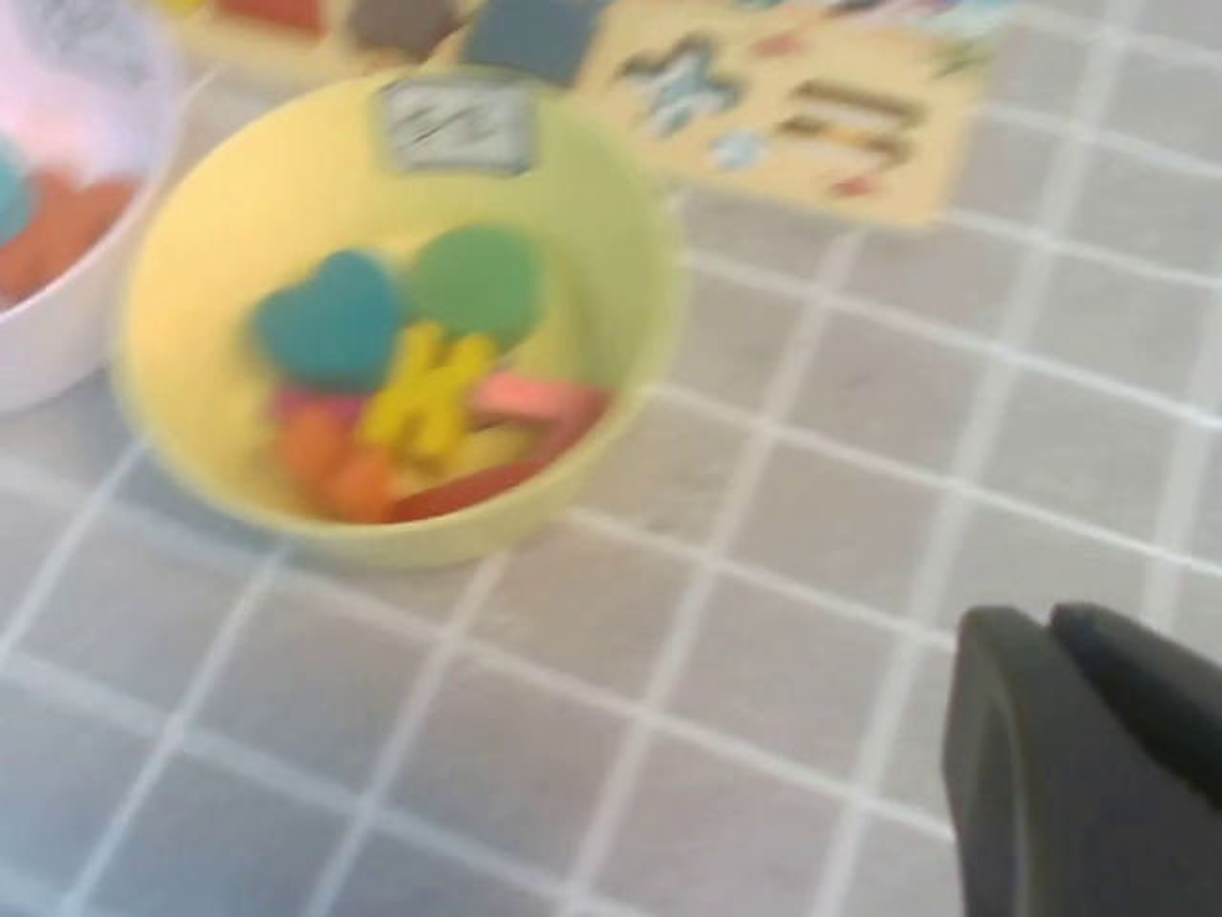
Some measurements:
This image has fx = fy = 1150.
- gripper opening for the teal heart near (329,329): 3 cm.
